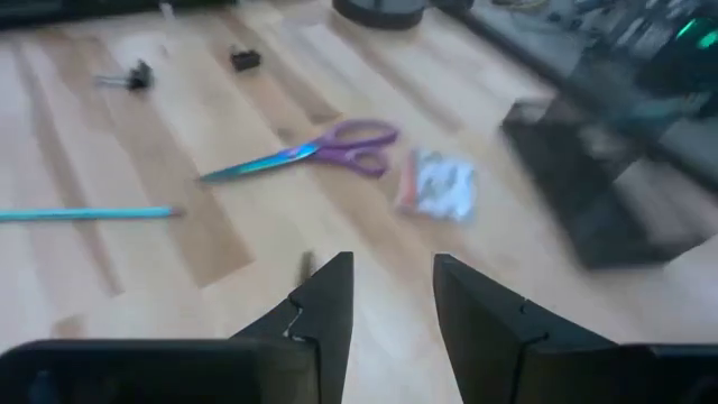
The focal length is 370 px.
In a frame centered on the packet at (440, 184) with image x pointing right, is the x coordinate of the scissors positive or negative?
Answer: negative
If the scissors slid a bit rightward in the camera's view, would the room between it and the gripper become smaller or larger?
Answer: smaller
